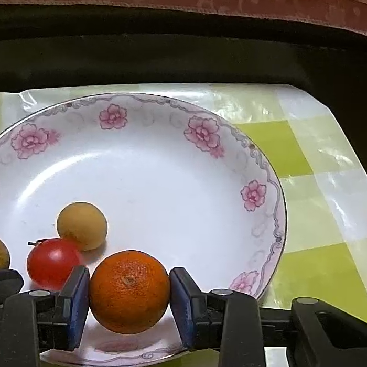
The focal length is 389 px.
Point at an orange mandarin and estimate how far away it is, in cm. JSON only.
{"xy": [130, 292], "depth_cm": 12.8}
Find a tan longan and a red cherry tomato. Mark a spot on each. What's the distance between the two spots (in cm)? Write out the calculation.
Tan longan: at (81, 226), depth ≈ 19.6 cm
Red cherry tomato: at (54, 263), depth ≈ 17.6 cm
Gap across the image ≈ 1.9 cm
Depth gap = 19.6 − 17.6 = 2.0 cm
Total distance = √(gap across the image² + depth gap²) = √(1.9² + 2.0²) = 2.8 cm
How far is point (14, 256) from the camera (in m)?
0.204
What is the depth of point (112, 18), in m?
0.283
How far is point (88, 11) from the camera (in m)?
0.282
